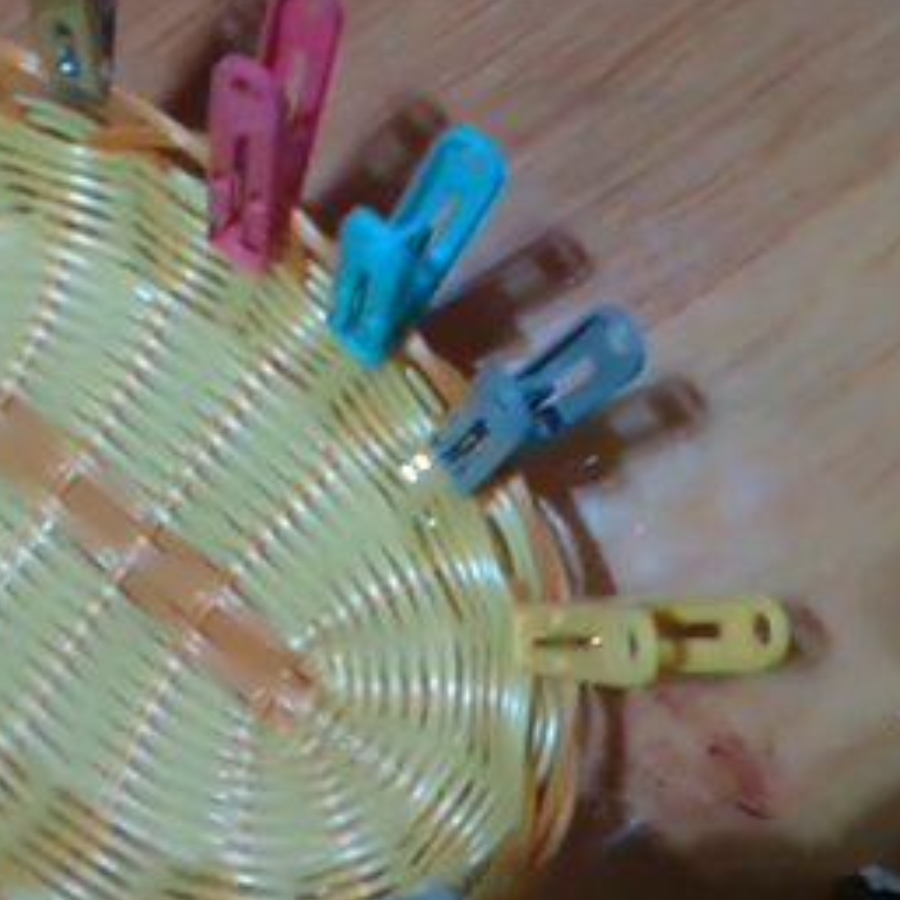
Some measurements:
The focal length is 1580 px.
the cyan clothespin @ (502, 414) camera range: 0.243m.
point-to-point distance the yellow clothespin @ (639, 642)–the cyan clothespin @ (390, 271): 0.070m.
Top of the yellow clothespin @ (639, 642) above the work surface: 0.086m.
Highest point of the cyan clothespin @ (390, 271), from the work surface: 0.084m.
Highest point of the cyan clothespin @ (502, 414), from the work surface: 0.085m.
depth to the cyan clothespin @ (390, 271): 0.247m.
